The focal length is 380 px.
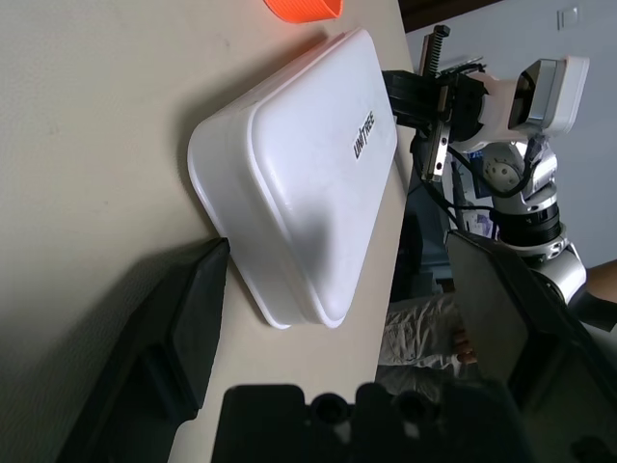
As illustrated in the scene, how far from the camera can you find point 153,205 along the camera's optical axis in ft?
0.391

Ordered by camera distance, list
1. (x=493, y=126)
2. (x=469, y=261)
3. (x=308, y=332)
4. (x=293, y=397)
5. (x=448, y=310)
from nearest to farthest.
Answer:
(x=293, y=397) → (x=469, y=261) → (x=308, y=332) → (x=493, y=126) → (x=448, y=310)

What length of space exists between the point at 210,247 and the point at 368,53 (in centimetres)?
18.9

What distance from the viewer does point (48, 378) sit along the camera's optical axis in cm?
8.8

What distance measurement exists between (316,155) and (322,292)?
0.179ft

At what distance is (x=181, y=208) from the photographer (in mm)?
130

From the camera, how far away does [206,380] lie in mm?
97

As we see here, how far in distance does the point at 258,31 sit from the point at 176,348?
0.538 ft

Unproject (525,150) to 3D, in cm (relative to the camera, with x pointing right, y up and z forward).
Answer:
(20.1, 7.7, 35.4)

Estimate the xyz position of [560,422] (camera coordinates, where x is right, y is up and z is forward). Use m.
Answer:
(0.047, -0.036, 0.072)

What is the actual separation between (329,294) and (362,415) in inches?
3.59

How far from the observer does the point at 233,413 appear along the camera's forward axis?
0.205 feet

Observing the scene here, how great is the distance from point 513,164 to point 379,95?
18.6 cm

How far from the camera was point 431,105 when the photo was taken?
0.319 m

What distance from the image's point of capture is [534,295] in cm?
8.4

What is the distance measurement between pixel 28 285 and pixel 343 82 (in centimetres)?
16.0

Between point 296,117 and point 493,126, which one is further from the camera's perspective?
point 493,126

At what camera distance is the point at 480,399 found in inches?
2.44

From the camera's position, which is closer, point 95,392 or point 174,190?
point 95,392

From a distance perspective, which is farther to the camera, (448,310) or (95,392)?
(448,310)

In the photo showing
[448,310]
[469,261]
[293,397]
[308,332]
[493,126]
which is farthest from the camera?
[448,310]

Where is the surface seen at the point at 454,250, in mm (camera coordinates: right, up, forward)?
(46, -5, 123)

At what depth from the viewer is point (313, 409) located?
2.49 inches
